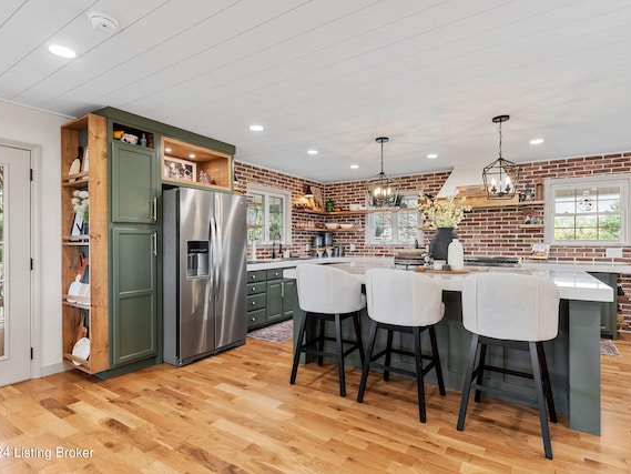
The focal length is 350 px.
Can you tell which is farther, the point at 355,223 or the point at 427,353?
the point at 355,223

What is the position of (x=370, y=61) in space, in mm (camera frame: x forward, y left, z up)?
(2291, -363, 1145)

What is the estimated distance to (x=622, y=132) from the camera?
3.70 m

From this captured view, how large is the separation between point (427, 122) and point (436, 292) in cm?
183

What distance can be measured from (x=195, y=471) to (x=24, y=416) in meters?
1.53

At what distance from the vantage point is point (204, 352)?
3677 millimetres

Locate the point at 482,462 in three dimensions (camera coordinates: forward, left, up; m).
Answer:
(1.92, -0.92, -1.24)

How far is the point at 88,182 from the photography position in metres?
3.17

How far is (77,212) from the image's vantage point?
342 cm

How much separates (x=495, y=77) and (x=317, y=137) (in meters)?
1.95

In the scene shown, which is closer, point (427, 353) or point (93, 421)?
point (93, 421)

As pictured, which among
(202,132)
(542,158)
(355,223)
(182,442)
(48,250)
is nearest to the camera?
(182,442)

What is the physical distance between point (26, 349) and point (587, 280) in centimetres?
465

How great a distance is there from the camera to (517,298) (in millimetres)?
2058

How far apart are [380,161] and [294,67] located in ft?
9.70

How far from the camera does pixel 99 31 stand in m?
1.98

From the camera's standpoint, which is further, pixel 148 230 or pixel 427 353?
pixel 148 230

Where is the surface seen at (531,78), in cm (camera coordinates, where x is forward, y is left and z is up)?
(248, -155, 113)

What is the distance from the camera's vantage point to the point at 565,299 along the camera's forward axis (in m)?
2.24

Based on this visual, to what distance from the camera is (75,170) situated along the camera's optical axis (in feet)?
11.0

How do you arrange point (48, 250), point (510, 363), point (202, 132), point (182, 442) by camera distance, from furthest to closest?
1. point (202, 132)
2. point (48, 250)
3. point (510, 363)
4. point (182, 442)

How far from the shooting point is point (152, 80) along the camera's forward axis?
2620 mm

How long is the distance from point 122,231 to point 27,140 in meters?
1.11
